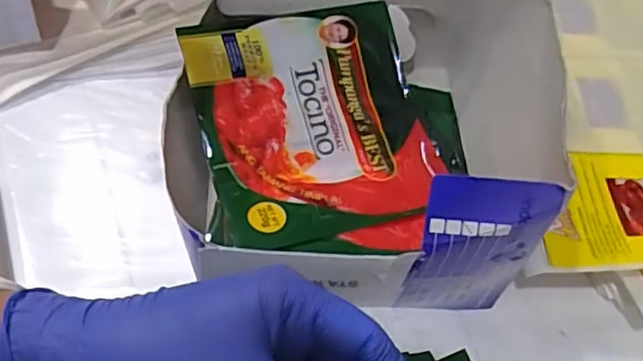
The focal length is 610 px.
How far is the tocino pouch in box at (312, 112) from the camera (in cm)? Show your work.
Edges: (205, 154), (440, 154)
Actual size ≈ 14.8 cm
Size in the image = 440 - 205 = 235 px
Distance from the camera = focal length · actual size / size in the image = 610 · 14.8 / 235 = 38.4 cm
